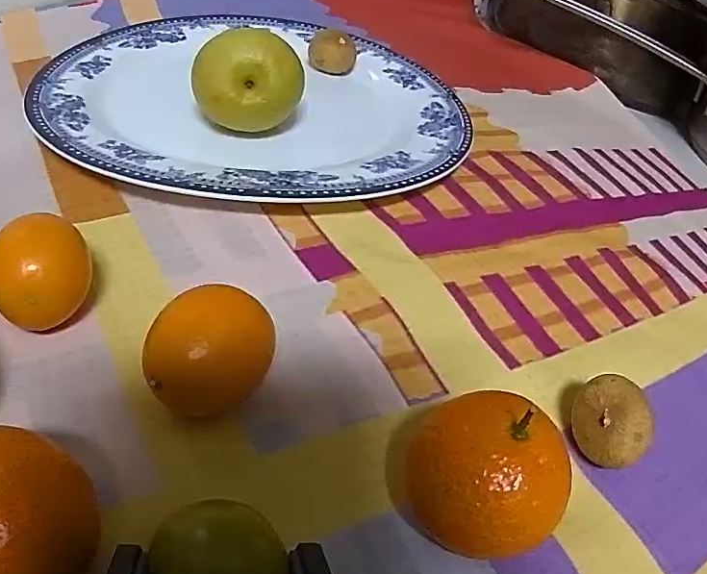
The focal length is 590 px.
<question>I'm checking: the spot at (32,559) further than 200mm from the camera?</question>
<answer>Nope.</answer>
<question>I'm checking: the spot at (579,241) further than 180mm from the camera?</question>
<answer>Yep.</answer>
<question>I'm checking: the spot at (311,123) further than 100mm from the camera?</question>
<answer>Yep.</answer>
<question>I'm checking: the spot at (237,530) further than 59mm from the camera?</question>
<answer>Yep.</answer>
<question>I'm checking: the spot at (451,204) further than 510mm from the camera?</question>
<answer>Nope.</answer>
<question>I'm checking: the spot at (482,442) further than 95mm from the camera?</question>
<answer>Yep.</answer>
